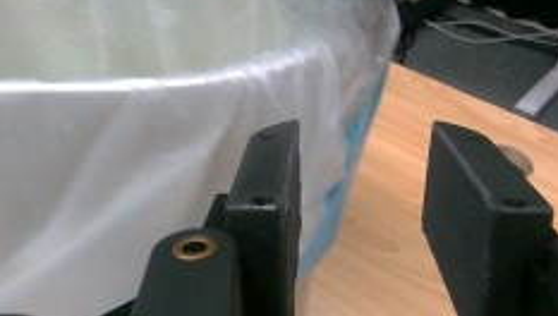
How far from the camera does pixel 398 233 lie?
410 millimetres

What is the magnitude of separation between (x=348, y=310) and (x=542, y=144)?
293 mm

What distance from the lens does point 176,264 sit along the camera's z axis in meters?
0.07

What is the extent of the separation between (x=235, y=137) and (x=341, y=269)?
0.898 ft

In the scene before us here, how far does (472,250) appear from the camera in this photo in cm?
8.1

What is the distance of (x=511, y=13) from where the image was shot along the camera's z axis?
2.14 m

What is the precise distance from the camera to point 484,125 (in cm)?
52.9

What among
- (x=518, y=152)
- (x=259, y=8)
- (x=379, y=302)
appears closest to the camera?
(x=259, y=8)

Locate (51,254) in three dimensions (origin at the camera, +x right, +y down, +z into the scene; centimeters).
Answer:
(-6.0, 2.6, 14.2)

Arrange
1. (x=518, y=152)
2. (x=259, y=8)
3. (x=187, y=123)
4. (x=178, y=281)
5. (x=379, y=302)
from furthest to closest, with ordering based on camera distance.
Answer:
(x=518, y=152)
(x=379, y=302)
(x=259, y=8)
(x=187, y=123)
(x=178, y=281)

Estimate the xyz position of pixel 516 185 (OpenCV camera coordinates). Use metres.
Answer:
(0.037, 0.004, 0.079)

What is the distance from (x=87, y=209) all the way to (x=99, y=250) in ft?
0.04

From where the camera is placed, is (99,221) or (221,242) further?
(99,221)

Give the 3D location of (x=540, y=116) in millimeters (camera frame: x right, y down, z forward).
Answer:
(860, -138, 1653)

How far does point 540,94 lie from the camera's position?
5.618 feet

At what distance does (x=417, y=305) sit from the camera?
360 millimetres

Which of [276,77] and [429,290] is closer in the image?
[276,77]

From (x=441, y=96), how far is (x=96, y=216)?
0.50 m

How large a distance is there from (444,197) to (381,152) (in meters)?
0.40

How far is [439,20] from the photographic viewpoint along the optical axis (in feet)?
7.24

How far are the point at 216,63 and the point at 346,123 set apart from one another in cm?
15.5

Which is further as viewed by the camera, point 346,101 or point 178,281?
point 346,101

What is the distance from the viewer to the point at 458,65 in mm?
1914
